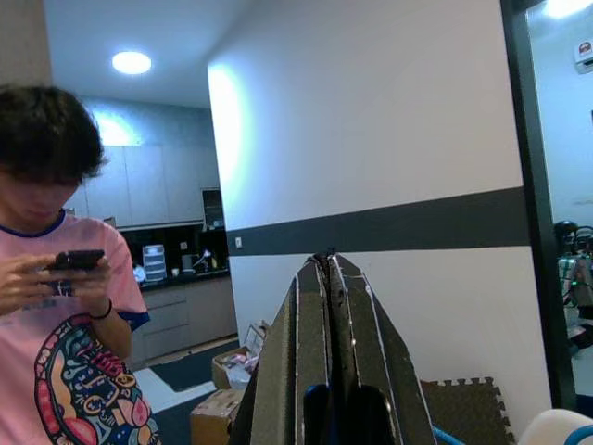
What's the range from the camera to the surface at (126, 272)?
Answer:
86.7 centimetres
What's the range from the camera to the surface at (51, 377)?
Answer:
69.5 centimetres
What's the range from the camera to the surface at (32, 92)?
Answer:
65.4 centimetres
What's the range from the camera to the surface at (393, 395)?
Answer:
6.6 centimetres
What's the range from the camera to the surface at (127, 294)?
Answer:
85.9 centimetres
What's the range from the camera to the surface at (76, 306)?
Answer:
75.8 centimetres
